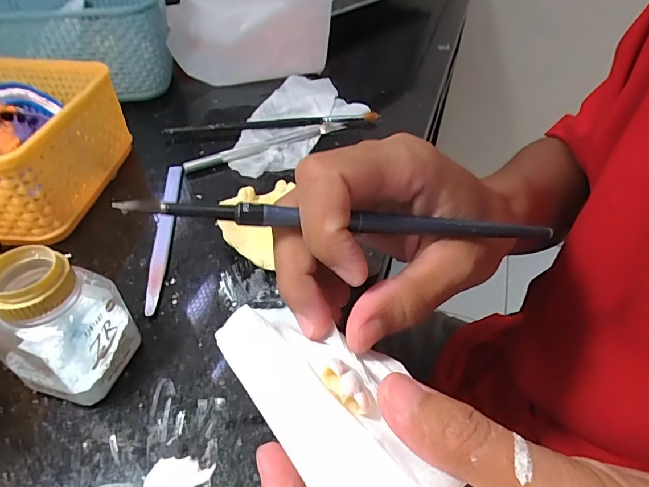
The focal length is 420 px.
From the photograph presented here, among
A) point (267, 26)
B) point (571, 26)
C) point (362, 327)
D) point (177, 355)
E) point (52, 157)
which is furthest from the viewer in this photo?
point (571, 26)

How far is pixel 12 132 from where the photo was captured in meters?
0.255

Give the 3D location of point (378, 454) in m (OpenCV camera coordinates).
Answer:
(0.016, 0.064, 0.127)

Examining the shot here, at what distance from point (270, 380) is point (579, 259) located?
0.236 m

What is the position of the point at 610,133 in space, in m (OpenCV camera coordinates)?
(0.188, -0.072, 0.275)

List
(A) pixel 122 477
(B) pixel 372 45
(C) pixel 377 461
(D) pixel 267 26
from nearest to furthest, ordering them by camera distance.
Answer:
1. (C) pixel 377 461
2. (A) pixel 122 477
3. (D) pixel 267 26
4. (B) pixel 372 45

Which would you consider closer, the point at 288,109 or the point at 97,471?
the point at 97,471

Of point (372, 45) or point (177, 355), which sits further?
point (372, 45)

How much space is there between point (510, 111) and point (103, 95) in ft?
2.925

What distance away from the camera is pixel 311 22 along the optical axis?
0.449m

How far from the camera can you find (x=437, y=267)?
165 millimetres

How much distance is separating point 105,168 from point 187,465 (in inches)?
8.62

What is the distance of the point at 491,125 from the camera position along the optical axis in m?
0.932

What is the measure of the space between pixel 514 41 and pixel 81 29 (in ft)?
2.716

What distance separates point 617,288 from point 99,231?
1.051ft

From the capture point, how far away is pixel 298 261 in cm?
15.8

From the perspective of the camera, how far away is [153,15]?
349 mm

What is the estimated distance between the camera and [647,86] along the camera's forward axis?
0.817 ft

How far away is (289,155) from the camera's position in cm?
33.8

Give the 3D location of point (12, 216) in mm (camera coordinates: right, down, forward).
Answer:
(-180, -16, 242)

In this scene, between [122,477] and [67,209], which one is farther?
[67,209]

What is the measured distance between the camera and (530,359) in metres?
0.302

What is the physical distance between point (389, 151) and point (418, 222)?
0.104 ft
